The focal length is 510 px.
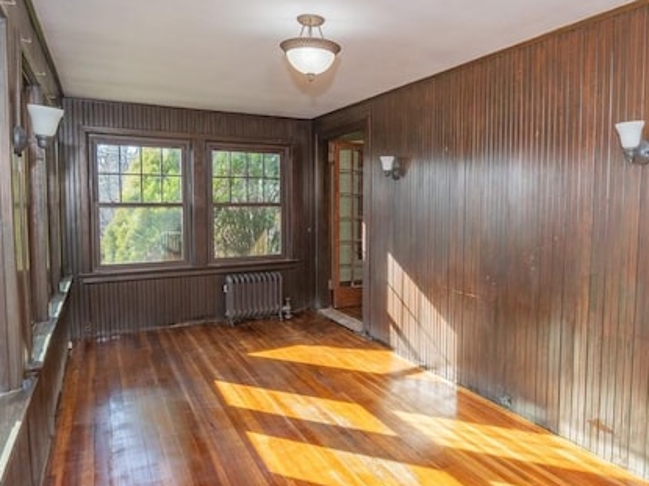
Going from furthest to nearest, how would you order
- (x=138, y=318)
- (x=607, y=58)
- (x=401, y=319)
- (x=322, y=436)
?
(x=138, y=318) > (x=401, y=319) > (x=322, y=436) > (x=607, y=58)

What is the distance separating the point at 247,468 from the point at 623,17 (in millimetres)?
3326

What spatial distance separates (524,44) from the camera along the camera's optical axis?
11.0 feet

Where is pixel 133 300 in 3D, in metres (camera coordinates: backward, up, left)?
(-6.17, -0.66, 2.16)

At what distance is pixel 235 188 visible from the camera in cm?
661

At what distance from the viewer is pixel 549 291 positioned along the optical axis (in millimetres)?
3275

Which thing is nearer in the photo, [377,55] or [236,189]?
[377,55]

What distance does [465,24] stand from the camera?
3.08 metres

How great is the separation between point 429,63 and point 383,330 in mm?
2760

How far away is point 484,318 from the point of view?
3913mm

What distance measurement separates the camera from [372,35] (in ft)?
11.0

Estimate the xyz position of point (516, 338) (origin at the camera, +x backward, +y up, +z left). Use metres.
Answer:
(-3.58, -0.69, -1.40)

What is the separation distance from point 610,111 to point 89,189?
5.25 metres

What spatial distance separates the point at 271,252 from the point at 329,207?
99 cm

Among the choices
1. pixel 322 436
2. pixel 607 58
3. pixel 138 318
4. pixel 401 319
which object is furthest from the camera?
pixel 138 318

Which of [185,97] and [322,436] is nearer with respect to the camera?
[322,436]

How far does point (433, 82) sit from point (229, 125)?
2976mm

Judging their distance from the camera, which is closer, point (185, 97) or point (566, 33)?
point (566, 33)

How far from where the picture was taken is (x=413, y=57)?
12.5ft

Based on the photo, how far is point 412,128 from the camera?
4727mm

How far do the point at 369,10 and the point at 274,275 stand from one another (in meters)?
4.26

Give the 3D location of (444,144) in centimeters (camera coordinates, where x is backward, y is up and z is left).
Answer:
(-427, 85, -104)

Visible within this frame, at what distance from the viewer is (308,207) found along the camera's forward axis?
703 cm
